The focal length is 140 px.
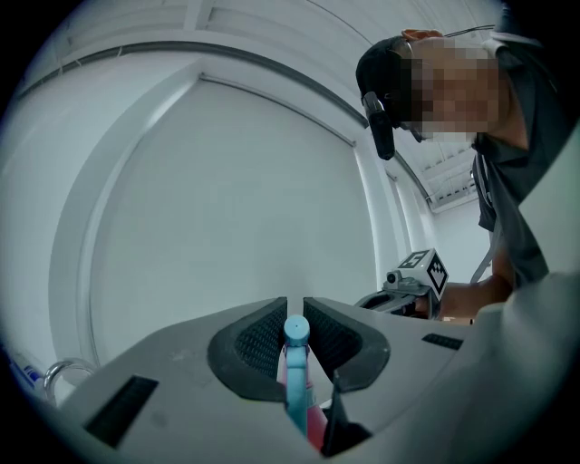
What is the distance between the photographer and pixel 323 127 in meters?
1.028

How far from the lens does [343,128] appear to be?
1.065m

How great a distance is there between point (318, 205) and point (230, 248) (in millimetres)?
500

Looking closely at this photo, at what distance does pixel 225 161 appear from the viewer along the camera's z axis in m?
0.536

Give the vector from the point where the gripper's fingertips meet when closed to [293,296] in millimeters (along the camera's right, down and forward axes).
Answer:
(-1, 215, 426)

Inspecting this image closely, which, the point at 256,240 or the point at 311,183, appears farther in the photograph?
the point at 311,183

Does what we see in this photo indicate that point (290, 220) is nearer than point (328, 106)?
Yes

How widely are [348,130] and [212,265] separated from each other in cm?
151.8

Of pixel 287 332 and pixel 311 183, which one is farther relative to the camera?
pixel 311 183

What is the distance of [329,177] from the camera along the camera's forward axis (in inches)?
33.76

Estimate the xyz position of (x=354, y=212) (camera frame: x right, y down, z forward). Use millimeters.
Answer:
(439, -136, 896)

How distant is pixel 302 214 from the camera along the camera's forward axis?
66.4 cm

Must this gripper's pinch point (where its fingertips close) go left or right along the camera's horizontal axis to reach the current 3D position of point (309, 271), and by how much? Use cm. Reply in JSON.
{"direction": "right", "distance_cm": 7.4}

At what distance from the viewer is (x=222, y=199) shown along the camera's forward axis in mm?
496

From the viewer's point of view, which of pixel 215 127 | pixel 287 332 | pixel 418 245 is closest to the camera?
pixel 287 332

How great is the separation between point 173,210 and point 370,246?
111.7cm

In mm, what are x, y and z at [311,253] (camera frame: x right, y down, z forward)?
(93, 100, 633)

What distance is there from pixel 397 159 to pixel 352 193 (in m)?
1.274

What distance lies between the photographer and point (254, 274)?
48.6 cm

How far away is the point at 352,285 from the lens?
71.6 cm

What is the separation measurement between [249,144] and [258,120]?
24.6cm

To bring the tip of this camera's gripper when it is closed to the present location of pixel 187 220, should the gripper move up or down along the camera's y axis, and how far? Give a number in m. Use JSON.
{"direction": "up", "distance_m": 0.094}

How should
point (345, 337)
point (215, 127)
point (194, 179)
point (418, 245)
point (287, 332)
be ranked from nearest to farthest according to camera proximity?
1. point (345, 337)
2. point (287, 332)
3. point (194, 179)
4. point (215, 127)
5. point (418, 245)

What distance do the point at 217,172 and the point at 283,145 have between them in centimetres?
43.2

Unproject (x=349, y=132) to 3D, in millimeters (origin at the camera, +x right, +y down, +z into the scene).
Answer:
(562, -968, 1103)

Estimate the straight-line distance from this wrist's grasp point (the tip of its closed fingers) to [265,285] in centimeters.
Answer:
42.6

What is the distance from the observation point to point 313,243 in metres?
0.652
